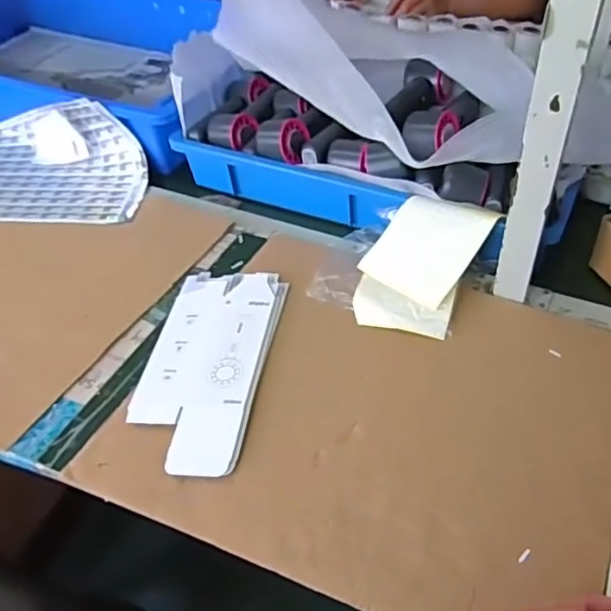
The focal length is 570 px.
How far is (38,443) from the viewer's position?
0.612m

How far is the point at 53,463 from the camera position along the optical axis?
59.3cm

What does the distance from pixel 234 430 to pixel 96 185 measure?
522 mm

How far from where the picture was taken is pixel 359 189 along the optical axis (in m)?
0.786

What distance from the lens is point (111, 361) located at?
2.264 feet

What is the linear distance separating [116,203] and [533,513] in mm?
715

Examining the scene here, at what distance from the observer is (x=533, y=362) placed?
24.05 inches

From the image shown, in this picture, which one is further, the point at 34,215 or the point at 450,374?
the point at 34,215

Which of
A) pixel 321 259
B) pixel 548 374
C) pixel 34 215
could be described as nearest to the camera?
pixel 548 374

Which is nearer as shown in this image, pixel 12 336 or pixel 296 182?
pixel 12 336

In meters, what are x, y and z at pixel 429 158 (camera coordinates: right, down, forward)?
(0.156, -0.169, 0.718)

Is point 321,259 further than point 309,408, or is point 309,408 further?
point 321,259

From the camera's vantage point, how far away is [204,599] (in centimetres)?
109.8

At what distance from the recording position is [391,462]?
0.542 meters

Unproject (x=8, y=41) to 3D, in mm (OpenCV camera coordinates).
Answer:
(-563, -492, 1352)

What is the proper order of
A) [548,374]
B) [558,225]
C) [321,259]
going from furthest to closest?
1. [321,259]
2. [558,225]
3. [548,374]

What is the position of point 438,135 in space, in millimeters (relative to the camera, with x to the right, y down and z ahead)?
(167, -195, 718)

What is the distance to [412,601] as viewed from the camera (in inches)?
17.29

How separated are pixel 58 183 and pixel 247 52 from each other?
34.0cm

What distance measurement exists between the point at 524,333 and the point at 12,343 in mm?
590

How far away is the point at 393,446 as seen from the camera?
55.5cm

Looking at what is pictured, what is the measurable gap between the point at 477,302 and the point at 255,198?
0.373 m

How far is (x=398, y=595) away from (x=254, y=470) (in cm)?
18.5
